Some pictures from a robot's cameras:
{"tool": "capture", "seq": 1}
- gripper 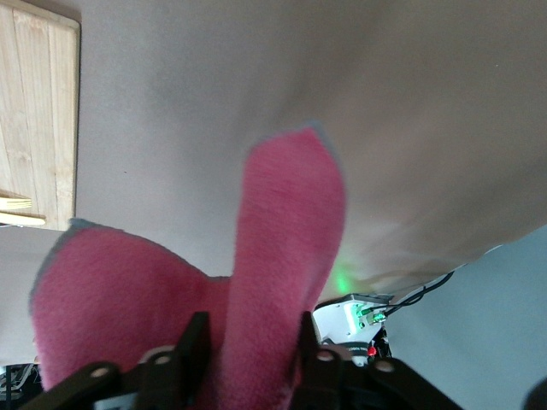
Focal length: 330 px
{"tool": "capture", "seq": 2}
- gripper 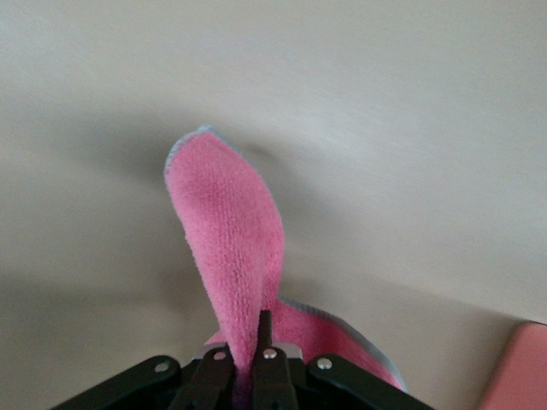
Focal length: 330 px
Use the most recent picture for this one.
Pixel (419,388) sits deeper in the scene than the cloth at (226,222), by 12.2 cm.
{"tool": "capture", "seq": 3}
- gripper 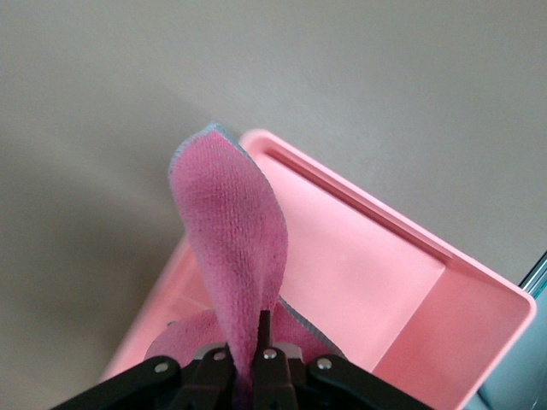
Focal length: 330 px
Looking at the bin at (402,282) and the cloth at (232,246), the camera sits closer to the cloth.
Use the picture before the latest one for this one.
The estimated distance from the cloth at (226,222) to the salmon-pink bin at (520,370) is 24.2 cm.
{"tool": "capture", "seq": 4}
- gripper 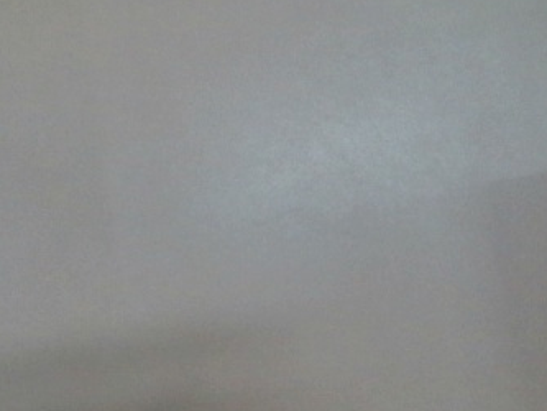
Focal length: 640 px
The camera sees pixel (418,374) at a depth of 59.8 cm.
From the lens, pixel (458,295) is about 60.3 cm away.
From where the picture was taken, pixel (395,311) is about 60.0 cm away.
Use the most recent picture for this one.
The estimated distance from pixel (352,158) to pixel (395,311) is 14.8 cm.
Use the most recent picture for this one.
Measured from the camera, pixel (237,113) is 60.4 cm away.
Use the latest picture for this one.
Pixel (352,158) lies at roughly 60.6 cm from the camera.
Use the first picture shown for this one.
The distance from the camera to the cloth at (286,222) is 14.5 cm.
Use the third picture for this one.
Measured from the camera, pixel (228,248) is 13.0 cm away.
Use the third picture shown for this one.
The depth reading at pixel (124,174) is 31.7 cm.
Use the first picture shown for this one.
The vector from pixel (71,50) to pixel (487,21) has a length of 37.9 cm.
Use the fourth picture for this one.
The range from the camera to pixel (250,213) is 60.0 cm.
